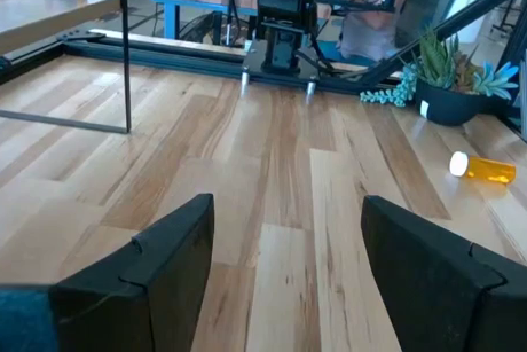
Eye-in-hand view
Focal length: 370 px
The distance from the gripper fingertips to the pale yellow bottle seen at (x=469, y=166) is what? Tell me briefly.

Close to 37.9 cm.

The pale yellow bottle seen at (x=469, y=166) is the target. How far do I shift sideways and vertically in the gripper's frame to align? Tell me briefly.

It's 22.3 cm to the right and 10.6 cm down.

